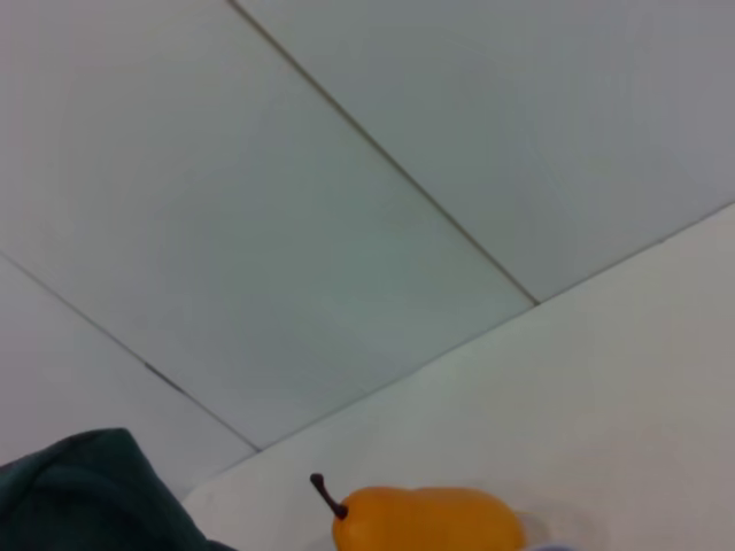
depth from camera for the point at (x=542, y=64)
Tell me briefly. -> The point at (x=542, y=64) sits 344 millimeters from the camera.
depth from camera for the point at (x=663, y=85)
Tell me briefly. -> The point at (x=663, y=85) sits 346 millimeters from the camera.
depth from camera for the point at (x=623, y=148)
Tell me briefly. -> The point at (x=623, y=148) sits 371 millimeters from the camera.
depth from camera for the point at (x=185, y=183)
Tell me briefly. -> The point at (x=185, y=183) sits 442 millimeters from the camera.
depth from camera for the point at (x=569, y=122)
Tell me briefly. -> The point at (x=569, y=122) sits 364 millimeters from the camera.
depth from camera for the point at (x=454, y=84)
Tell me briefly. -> The point at (x=454, y=84) sits 357 millimeters from the camera.
